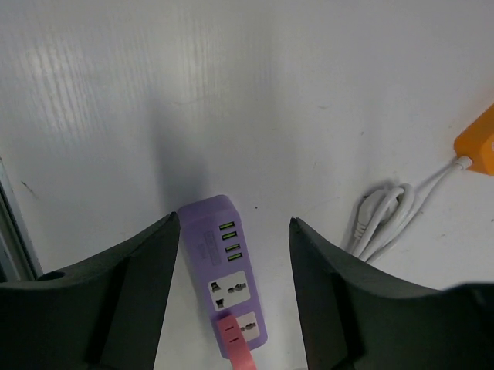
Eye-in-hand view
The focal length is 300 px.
Approaching the plug seen at (474,144) to sweep it over to the lilac power strip seen at (211,234): come at it from the left or right, in camera terms? Return JSON. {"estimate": "right"}
If a bug swapped left and right in a detector, which object would it wrongly call the left one, the plug seen at (474,144) or the lilac power strip seen at (211,234)? Return JSON. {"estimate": "the plug"}
